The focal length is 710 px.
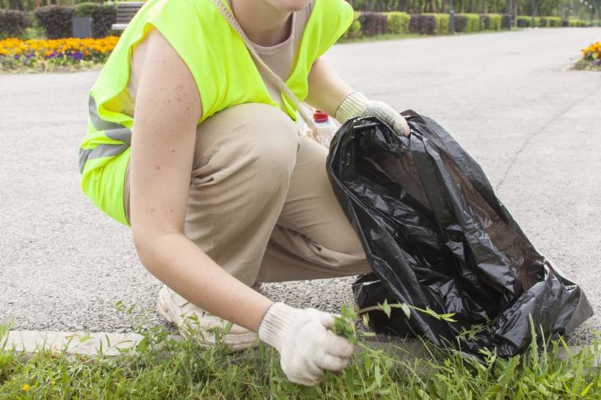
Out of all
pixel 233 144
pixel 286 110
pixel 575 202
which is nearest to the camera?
pixel 233 144

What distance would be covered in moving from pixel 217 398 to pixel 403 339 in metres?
0.61

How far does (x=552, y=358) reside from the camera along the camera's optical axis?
1891 millimetres

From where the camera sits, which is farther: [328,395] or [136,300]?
[136,300]

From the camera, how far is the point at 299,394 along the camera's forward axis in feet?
5.70

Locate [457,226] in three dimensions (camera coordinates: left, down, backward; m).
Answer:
(-0.43, 0.07, -1.94)

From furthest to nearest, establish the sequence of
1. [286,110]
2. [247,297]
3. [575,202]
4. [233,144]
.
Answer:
[575,202]
[286,110]
[233,144]
[247,297]

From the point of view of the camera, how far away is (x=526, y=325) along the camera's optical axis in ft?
6.10

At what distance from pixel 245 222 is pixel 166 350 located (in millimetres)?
420

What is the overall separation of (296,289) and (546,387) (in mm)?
1116

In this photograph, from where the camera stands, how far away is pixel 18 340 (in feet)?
6.88

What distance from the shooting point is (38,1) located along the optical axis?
46.3m

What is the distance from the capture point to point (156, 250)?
1.62 meters

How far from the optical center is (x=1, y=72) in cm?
1053

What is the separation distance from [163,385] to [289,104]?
2.95 ft

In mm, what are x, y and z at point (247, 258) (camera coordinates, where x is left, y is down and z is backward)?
(149, 162, -1997)

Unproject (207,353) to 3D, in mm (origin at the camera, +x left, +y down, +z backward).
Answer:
(248, 405, -1906)

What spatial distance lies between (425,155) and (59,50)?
10.1m

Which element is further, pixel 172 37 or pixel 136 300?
pixel 136 300

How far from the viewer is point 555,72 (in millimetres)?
11063

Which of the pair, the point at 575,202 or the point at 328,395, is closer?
the point at 328,395

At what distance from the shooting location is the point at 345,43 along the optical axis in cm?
2001

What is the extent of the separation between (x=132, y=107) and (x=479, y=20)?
4004 cm
